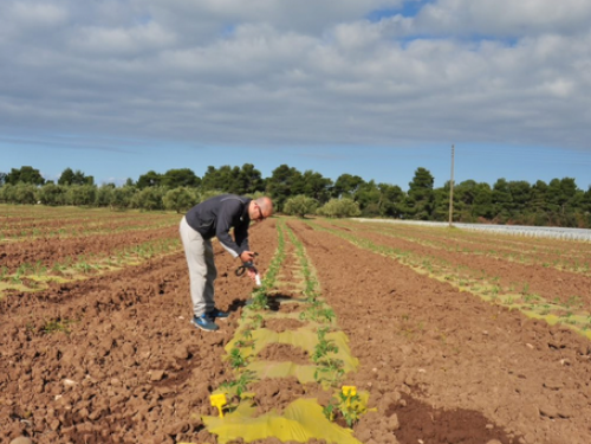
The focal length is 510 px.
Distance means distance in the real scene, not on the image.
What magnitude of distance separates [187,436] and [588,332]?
6.40 meters

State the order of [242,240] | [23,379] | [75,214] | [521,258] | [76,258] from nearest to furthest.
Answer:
[23,379]
[242,240]
[76,258]
[521,258]
[75,214]

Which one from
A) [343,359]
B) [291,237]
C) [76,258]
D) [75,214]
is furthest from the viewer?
[75,214]

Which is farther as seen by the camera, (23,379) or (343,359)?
(343,359)

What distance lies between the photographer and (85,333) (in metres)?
6.61

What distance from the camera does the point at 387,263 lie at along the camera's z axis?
16666mm

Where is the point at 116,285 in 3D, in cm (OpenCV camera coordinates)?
(-359, 128, 1009)

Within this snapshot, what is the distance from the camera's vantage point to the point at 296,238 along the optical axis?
89.7 feet

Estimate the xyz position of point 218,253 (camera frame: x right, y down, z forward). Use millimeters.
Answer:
(-2828, 1169, 18430)

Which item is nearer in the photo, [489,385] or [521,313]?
[489,385]

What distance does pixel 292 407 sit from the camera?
4.53m

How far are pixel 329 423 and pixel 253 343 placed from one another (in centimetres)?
232

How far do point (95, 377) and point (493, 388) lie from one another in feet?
13.2

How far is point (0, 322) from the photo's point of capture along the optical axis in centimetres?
675

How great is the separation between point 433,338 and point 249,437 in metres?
3.69

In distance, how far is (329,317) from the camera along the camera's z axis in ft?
25.4

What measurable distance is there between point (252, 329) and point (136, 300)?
2.72 m

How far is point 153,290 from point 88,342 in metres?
3.58

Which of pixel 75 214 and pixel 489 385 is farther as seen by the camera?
pixel 75 214

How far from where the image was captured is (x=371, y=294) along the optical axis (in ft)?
33.6

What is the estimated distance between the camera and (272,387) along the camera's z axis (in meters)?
4.91

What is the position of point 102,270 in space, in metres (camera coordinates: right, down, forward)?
(-4.90, 1.23, 12.77)

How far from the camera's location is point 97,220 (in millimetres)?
39591
